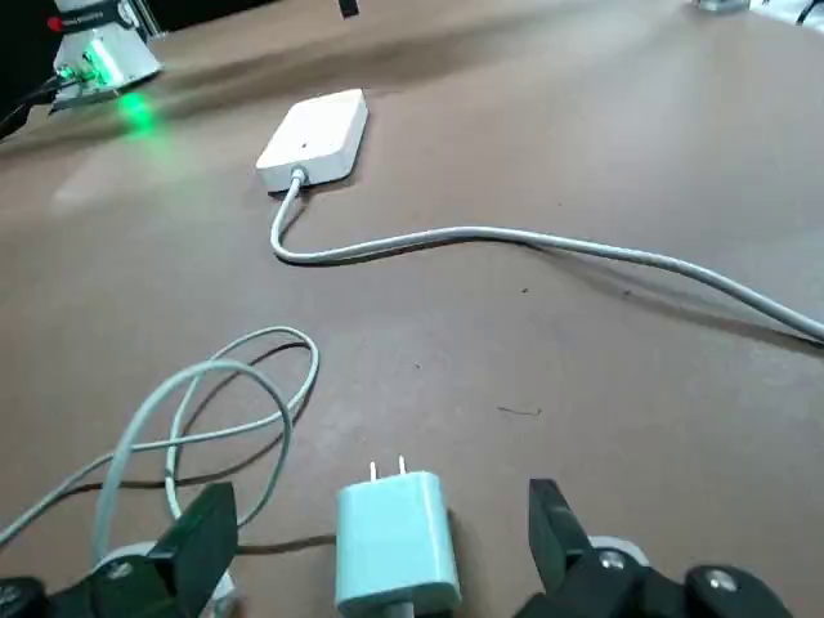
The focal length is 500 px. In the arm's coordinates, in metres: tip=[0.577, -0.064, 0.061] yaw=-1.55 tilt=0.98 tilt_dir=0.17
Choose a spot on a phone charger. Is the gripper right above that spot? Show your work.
Phone charger: pixel (398, 545)
Where the gripper would land: (410, 532)
Gap right in the picture ≈ -0.004 m
Gap up in the picture ≈ -0.004 m
Picture right, in the arm's axes = (cos(yaw), sin(yaw)) = (cos(-1.55), sin(-1.55)) = (0.021, -1.000)
Picture up, in the arm's axes = (-sin(yaw), cos(yaw)) = (1.000, 0.021)
Move = gap right × picture right + gap up × picture up = -0.004 × (0.021, -1.000) + (-0.004) × (1.000, 0.021) = (-0.004, 0.004) m
Target = tip + move = (0.577, -0.064) + (-0.004, 0.004) = (0.573, -0.060) m
Length of the move = √((-0.004)² + 0.004²) = 0.006 m
Lined up (within 0.02 m)? 0.006 < 0.02, so yes
